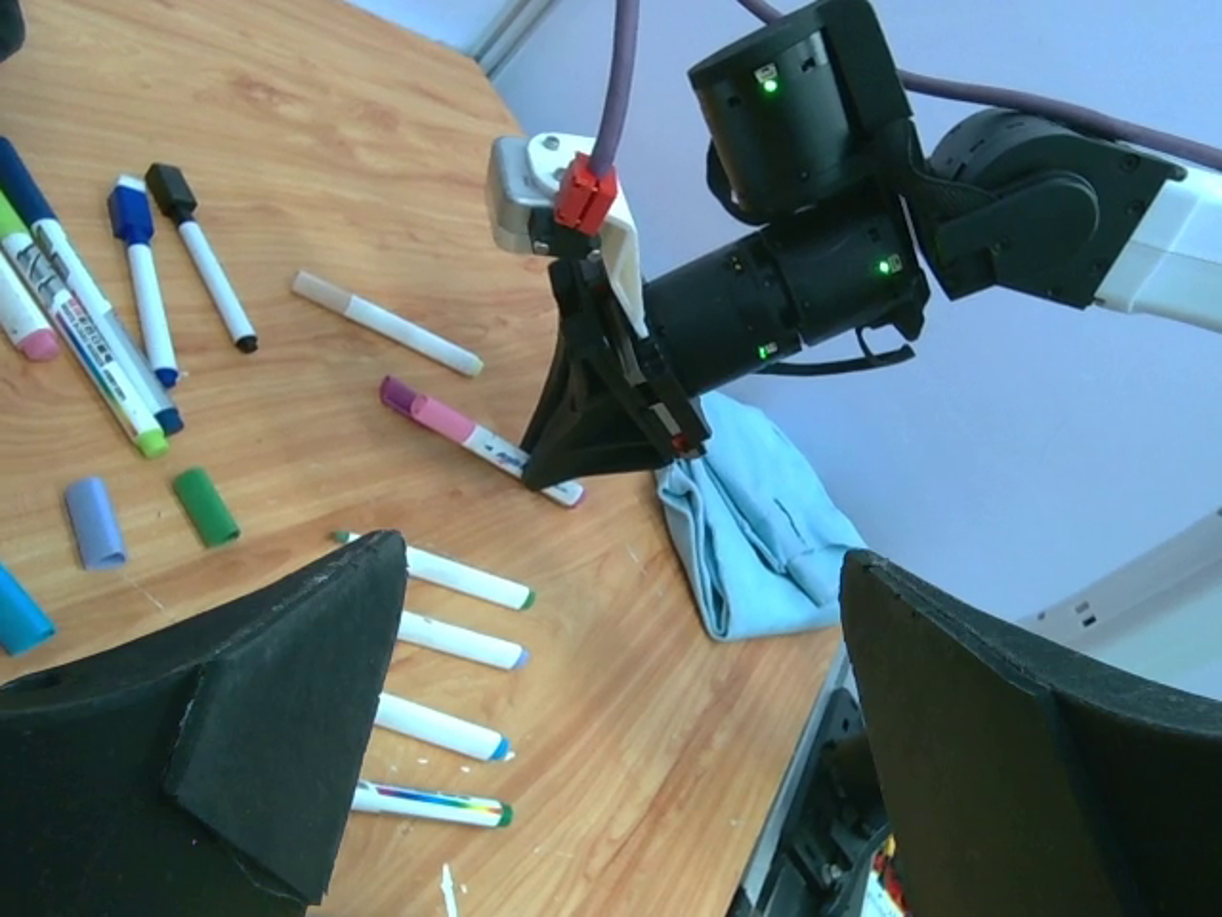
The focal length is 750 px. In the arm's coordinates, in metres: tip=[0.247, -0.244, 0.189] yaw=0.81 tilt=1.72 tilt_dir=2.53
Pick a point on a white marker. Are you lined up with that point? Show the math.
White marker: pixel (358, 310)
Going straight down, the gripper lands at: (217, 847)
Gap right in the picture: about -0.053 m, after correcting for the viewing angle (in raw pixels, the point is right of the landing spot)
Gap up in the picture: about 0.269 m
Picture right, in the arm's axes = (cos(yaw), sin(yaw)) = (cos(0.81), sin(0.81)) = (0.689, 0.724)
Picture up, in the arm's axes = (-sin(yaw), cos(yaw)) = (-0.724, 0.689)
Move = gap right * picture right + gap up * picture up = -0.053 * (0.689, 0.724) + 0.269 * (-0.724, 0.689) = (-0.231, 0.147) m
New position = tip + move = (0.247, -0.244) + (-0.231, 0.147) = (0.016, -0.097) m
Distance to move = sqrt((-0.231)^2 + 0.147^2) = 0.274 m
Lined up (within 0.02 m)? 0.274 >= 0.02, so no
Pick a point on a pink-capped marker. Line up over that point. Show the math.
Pink-capped marker: pixel (430, 411)
Going straight down, the gripper lands at: (217, 847)
Gap right in the picture: about 0.005 m
Gap up in the picture: about 0.227 m
Picture right, in the arm's axes = (cos(yaw), sin(yaw)) = (cos(0.81), sin(0.81)) = (0.689, 0.724)
Picture up, in the arm's axes = (-sin(yaw), cos(yaw)) = (-0.724, 0.689)
Move = gap right * picture right + gap up * picture up = 0.005 * (0.689, 0.724) + 0.227 * (-0.724, 0.689) = (-0.161, 0.160) m
New position = tip + move = (0.247, -0.244) + (-0.161, 0.160) = (0.086, -0.084) m
Distance to move = sqrt((-0.161)^2 + 0.160^2) = 0.227 m
Lined up before the move (within 0.02 m)? 0.227 >= 0.02, so no
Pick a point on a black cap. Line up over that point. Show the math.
Black cap: pixel (167, 182)
Going straight down, the gripper lands at: (217, 847)
Gap right in the picture: about -0.157 m
Gap up in the picture: about 0.249 m
Picture right, in the arm's axes = (cos(yaw), sin(yaw)) = (cos(0.81), sin(0.81)) = (0.689, 0.724)
Picture up, in the arm's axes = (-sin(yaw), cos(yaw)) = (-0.724, 0.689)
Move = gap right * picture right + gap up * picture up = -0.157 * (0.689, 0.724) + 0.249 * (-0.724, 0.689) = (-0.288, 0.058) m
New position = tip + move = (0.247, -0.244) + (-0.288, 0.058) = (-0.041, -0.186) m
Distance to move = sqrt((-0.288)^2 + 0.058^2) = 0.294 m
Lined up before the move (within 0.02 m)? 0.294 >= 0.02, so no
